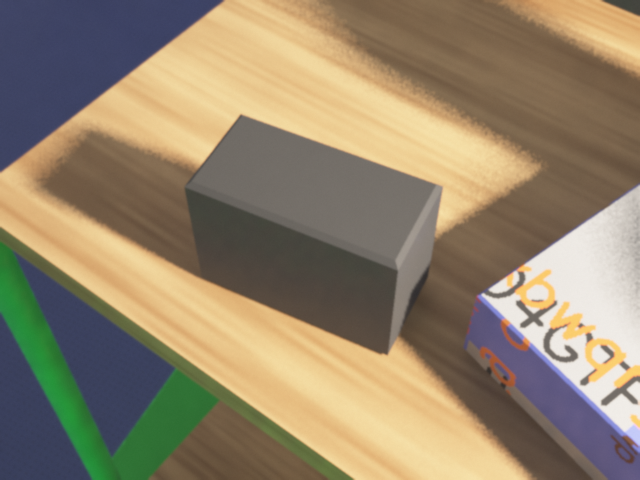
What's the depth to the block seen at [313, 230] (centimetres)? Roughly is fine. Answer: It's about 21 cm away.
What's the depth to pixel [306, 178] (centimetres)? Roughly is fine. Answer: It's about 22 cm away.
What's the depth to pixel [180, 466] (centimetres)? Roughly is fine. Answer: It's about 50 cm away.
What's the depth to pixel [186, 363] (centimetres)? Roughly is fine. Answer: It's about 24 cm away.
What's the depth to pixel [213, 448] (centimetres)? Roughly is fine. Answer: It's about 51 cm away.
What's the depth to pixel [122, 414] (centimetres)? Roughly is fine. Answer: It's about 146 cm away.
How far does the camera sit from pixel [504, 237] (centimetres)? Roughly is fine. Answer: Depth: 26 cm.
quick q: pixel [424, 155] under 41 cm from the cam? True or false? Answer: True
